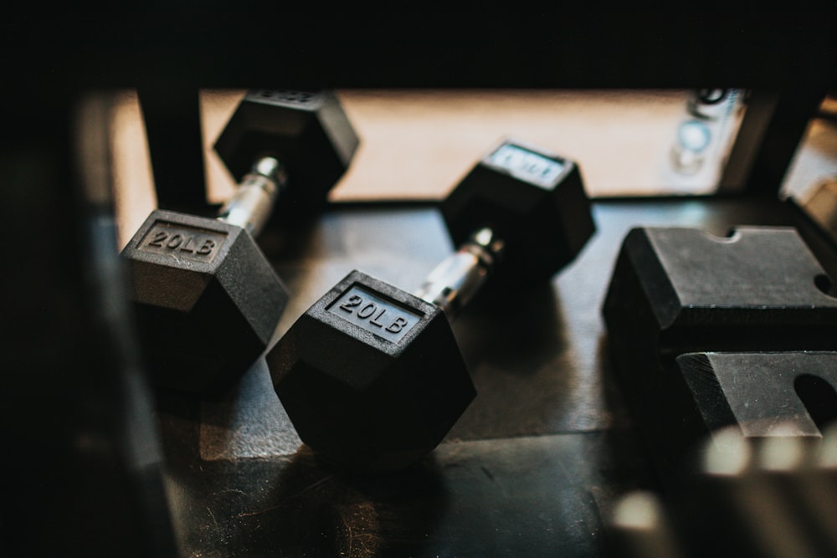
Give me the depth of the hexagonal dumbbell head at [371, 376]. Answer in a sentence. The hexagonal dumbbell head at [371, 376] sits about 606 millimetres away.
Tell me how far into the scene the dumbbell at [404, 339] sits, measured from the camera. Tell me briefly. Around 621 millimetres.
Which is further into the scene, the embossed weight label at [374, 314] or the silver metal shaft at [462, 273]? Answer in a sentence. I think the silver metal shaft.
